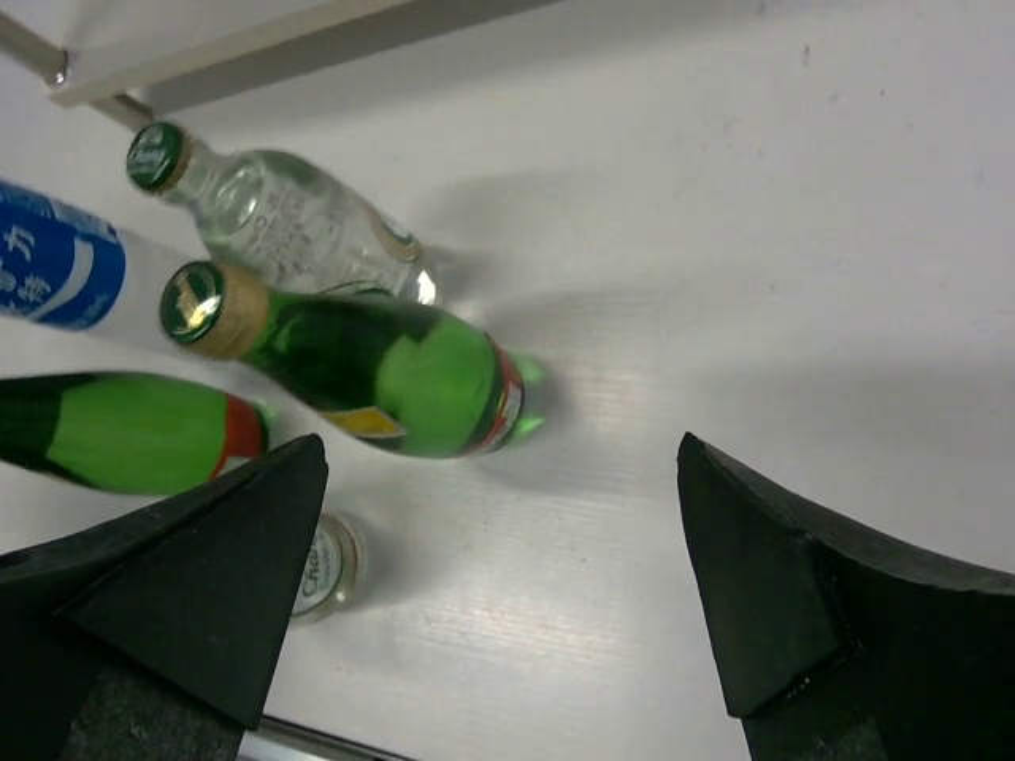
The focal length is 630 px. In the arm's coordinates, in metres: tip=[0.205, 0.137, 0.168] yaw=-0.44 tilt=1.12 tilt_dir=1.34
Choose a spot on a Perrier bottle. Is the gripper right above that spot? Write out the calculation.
Perrier bottle: pixel (409, 379)
Going straight down, the gripper lands at: (649, 478)
Offset right in the image ≈ -0.066 m
Offset up in the image ≈ 0.034 m
Image right, in the arm's axes = (cos(yaw), sin(yaw)) = (cos(-0.44), sin(-0.44)) = (0.905, -0.426)
Image up, in the arm's axes = (-sin(yaw), cos(yaw)) = (0.426, 0.905)
Move = offset right × image right + offset up × image up = -0.066 × (0.905, -0.426) + 0.034 × (0.426, 0.905) = (-0.045, 0.059) m
Target = tip + move = (0.205, 0.137) + (-0.045, 0.059) = (0.160, 0.196) m
Distance to move = √((-0.045)² + 0.059²) = 0.074 m
Lined up (within 0.02 m)? 0.074 ≥ 0.02, so no
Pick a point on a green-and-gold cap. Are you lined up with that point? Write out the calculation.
Green-and-gold cap: pixel (213, 309)
Going straight down, the gripper lands at: (649, 478)
Offset right in the image ≈ -0.077 m
Offset up in the image ≈ 0.040 m
Image right, in the arm's axes = (cos(yaw), sin(yaw)) = (cos(-0.44), sin(-0.44)) = (0.905, -0.426)
Image up, in the arm's axes = (-sin(yaw), cos(yaw)) = (0.426, 0.905)
Move = offset right × image right + offset up × image up = -0.077 × (0.905, -0.426) + 0.040 × (0.426, 0.905) = (-0.053, 0.069) m
Target = tip + move = (0.205, 0.137) + (-0.053, 0.069) = (0.152, 0.206) m
Distance to move = √((-0.053)² + 0.069²) = 0.087 m
Lined up (within 0.02 m)? 0.087 ≥ 0.02, so no
